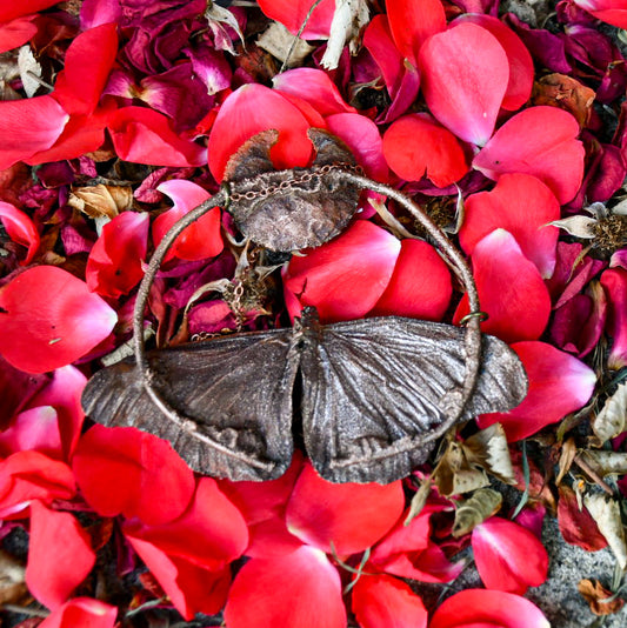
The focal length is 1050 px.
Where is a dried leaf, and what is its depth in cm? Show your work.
Pixel: (491, 453)
Edges: (478, 432), (513, 483)
Apparent size = √((513 - 478)² + (483 - 432)²) = 62 px
Actual size ≈ 1.6 cm
Depth = focal length · actual size / apparent size = 1050 · 1.6 / 62 = 27.1 cm
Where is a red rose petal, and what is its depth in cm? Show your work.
Pixel: (132, 474)
Edges: (77, 451), (189, 499)
Apparent size = √((189 - 77)² + (499 - 451)²) = 122 px
Actual size ≈ 3.2 cm
Depth = focal length · actual size / apparent size = 1050 · 3.2 / 122 = 27.5 cm
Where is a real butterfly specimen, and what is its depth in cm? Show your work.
Pixel: (329, 366)
Edges: (97, 373), (517, 359)
Apparent size = √((517 - 97)² + (373 - 359)²) = 420 px
Actual size ≈ 10.8 cm
Depth = focal length · actual size / apparent size = 1050 · 10.8 / 420 = 27.0 cm
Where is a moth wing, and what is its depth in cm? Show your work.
Pixel: (391, 392)
Edges: (304, 420), (515, 356)
Apparent size = √((515 - 304)² + (420 - 356)²) = 220 px
Actual size ≈ 5.7 cm
Depth = focal length · actual size / apparent size = 1050 · 5.7 / 220 = 27.2 cm
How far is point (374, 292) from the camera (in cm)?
27.9
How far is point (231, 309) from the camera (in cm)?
27.8
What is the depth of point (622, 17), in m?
0.28
